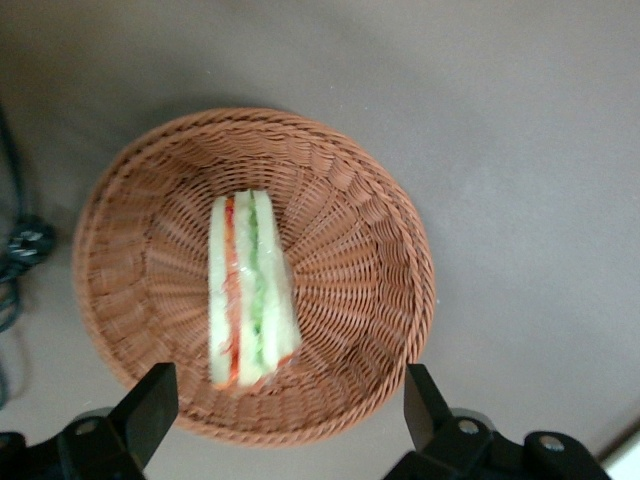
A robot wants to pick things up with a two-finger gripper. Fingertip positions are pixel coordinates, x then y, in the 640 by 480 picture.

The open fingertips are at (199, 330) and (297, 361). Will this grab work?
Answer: Yes

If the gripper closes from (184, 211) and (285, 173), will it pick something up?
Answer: No

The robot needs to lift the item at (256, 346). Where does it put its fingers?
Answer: [[190, 351], [312, 323]]

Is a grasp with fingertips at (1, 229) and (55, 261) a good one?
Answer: Yes

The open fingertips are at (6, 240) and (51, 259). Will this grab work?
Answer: Yes

